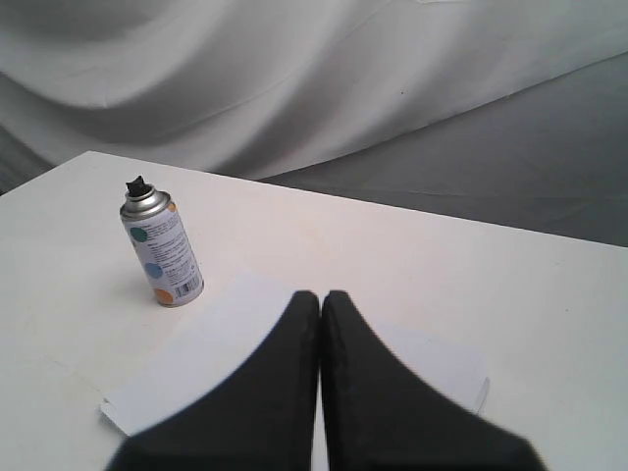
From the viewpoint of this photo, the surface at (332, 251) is 62.5 centimeters away.
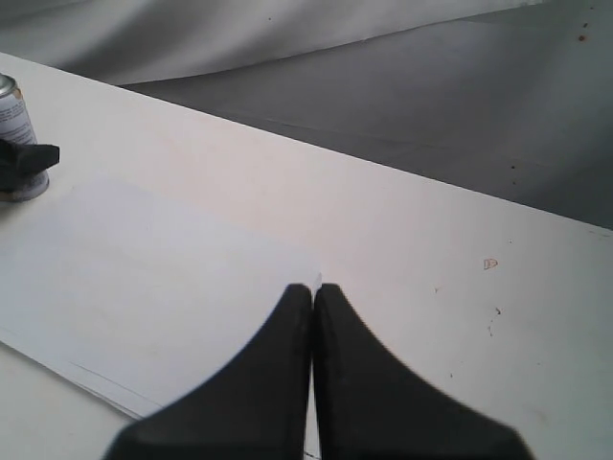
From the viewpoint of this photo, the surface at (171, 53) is 98.3 centimeters away.
